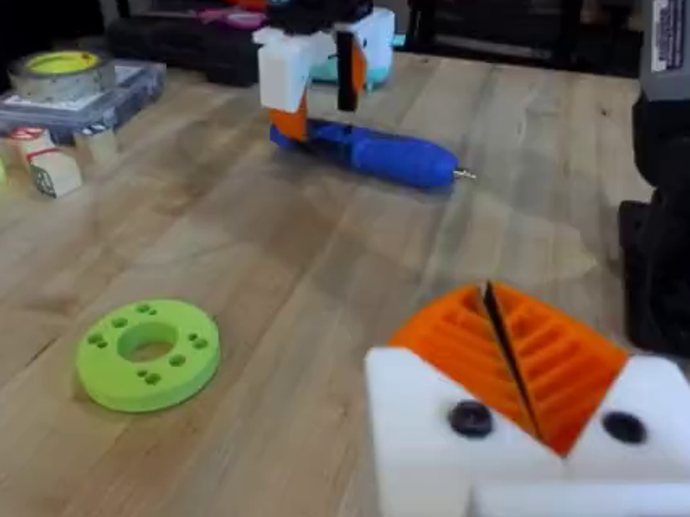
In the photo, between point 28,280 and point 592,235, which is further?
point 592,235

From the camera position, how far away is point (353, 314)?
1.423 ft

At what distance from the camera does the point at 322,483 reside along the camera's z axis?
319 mm

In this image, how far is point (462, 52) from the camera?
1.80 metres

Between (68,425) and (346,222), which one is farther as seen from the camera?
(346,222)

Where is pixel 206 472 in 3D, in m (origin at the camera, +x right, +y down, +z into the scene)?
(-0.077, 0.119, 0.323)

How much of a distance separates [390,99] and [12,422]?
1.935 feet

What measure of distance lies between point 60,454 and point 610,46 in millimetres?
1856

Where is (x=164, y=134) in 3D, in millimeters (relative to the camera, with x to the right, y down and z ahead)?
(-208, -142, 679)

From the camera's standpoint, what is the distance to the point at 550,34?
1.73 metres

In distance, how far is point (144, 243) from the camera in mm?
503

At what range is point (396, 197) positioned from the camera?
22.53 inches

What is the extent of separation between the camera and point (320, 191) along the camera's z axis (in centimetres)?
58.1

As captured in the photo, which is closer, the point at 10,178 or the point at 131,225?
the point at 131,225

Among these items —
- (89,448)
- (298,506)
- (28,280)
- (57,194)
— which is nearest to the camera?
(298,506)

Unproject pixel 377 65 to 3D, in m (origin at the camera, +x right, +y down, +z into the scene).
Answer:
(0.043, -0.255, 0.786)

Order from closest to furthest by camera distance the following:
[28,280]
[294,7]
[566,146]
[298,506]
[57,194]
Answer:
[298,506] < [28,280] < [294,7] < [57,194] < [566,146]

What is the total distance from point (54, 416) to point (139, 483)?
0.257 feet

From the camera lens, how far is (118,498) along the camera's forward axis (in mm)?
309

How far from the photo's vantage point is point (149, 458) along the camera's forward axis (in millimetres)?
330

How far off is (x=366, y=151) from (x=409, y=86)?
0.918ft

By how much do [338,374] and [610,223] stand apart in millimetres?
312

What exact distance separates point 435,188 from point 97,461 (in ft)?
1.26
